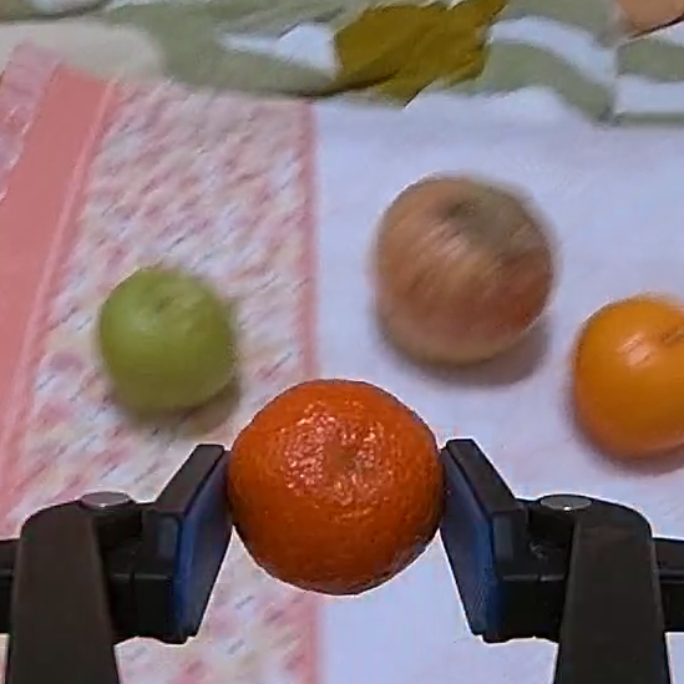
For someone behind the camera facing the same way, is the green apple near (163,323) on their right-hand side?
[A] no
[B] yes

A

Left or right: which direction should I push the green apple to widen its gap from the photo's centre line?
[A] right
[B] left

B

